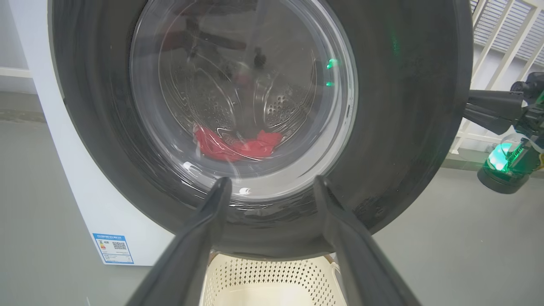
| distance from camera to point (x=265, y=30) | 30 centimetres. |
| point (x=445, y=211) rearward offset from the steel drum near (x=280, y=106) | 59 centimetres. |
| distance to point (x=52, y=185) minus distance to point (x=162, y=62) | 40 centimetres. |
